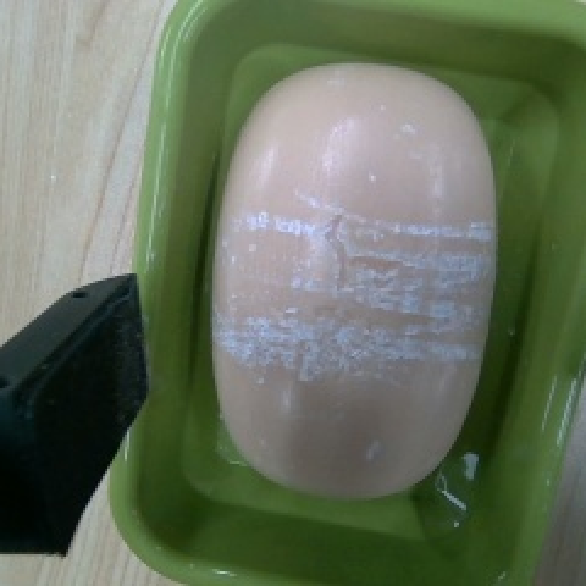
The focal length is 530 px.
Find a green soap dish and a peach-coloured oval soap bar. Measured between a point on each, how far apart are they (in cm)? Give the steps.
Green soap dish: at (545, 67), depth: about 10.3 cm
Peach-coloured oval soap bar: at (357, 228), depth: about 9.8 cm
Difference across the image: about 4.9 cm
Depth difference = 10.3 - 9.8 = 0.5 cm
Distance = sqrt(difference across the image^2 + depth difference^2) = sqrt(4.9^2 + 0.5^2) = 4.9 cm
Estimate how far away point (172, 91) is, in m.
0.097
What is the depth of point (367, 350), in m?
0.102
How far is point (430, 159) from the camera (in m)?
0.097
